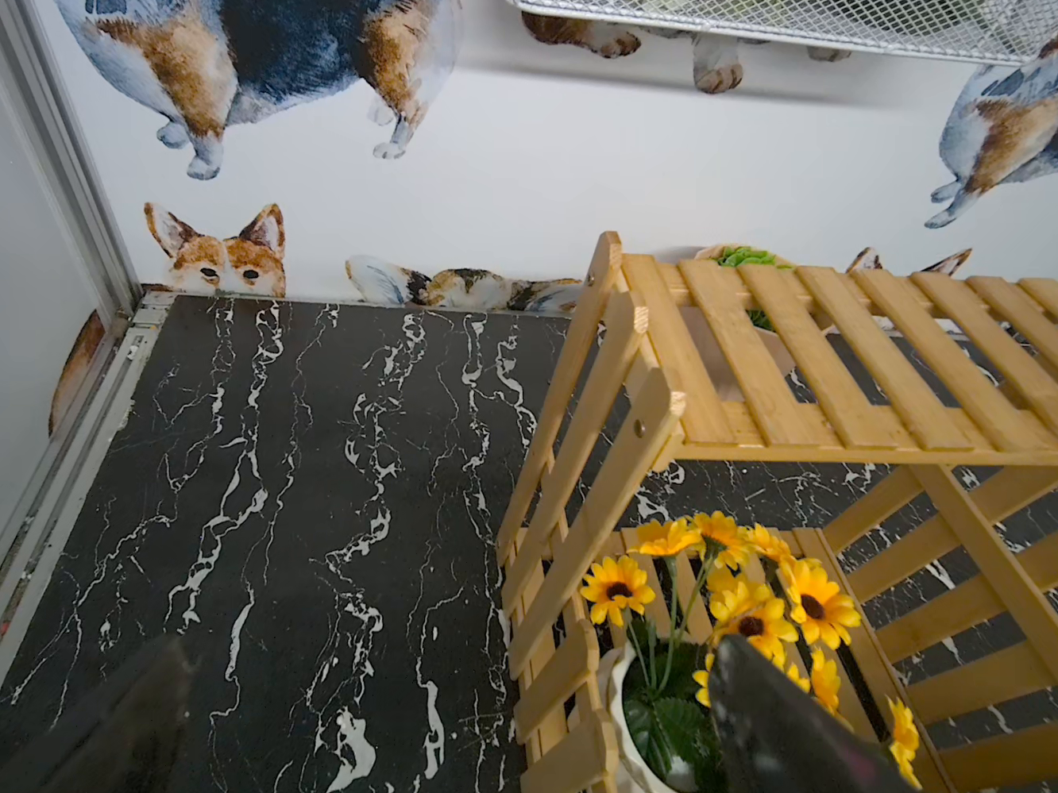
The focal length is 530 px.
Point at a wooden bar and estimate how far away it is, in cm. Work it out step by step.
Location: (898, 379)
Edges: (814, 267), (951, 451)
Size in pixels = √((951 - 814)² + (451 - 267)²) = 229 px
Physical size ≈ 9.4 cm
Depth = focal length · physical size / size in pixels = 530 · 9.4 / 229 = 21.8 cm
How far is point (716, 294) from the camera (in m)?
0.231
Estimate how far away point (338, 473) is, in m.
0.477
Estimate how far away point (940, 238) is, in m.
0.631
